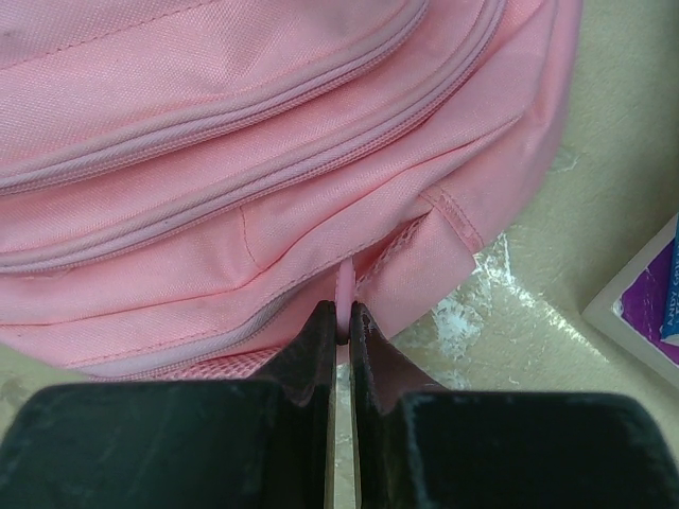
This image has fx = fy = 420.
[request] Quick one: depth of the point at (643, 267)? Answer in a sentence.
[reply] The z-distance from the camera to the point at (643, 267) is 0.155 metres.
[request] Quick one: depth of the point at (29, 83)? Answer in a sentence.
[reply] The z-distance from the camera to the point at (29, 83) is 0.124 metres.
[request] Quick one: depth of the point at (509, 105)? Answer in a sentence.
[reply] The z-distance from the camera to the point at (509, 105) is 0.139 metres.
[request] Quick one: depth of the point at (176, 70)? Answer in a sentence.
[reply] The z-distance from the camera to the point at (176, 70) is 0.130 metres.
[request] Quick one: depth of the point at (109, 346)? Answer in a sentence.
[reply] The z-distance from the camera to the point at (109, 346) is 0.142 metres.
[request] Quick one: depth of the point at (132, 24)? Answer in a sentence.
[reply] The z-distance from the camera to the point at (132, 24) is 0.126 metres.
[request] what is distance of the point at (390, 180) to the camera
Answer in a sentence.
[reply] Relative to the camera, the point at (390, 180) sits at a depth of 0.137 metres.
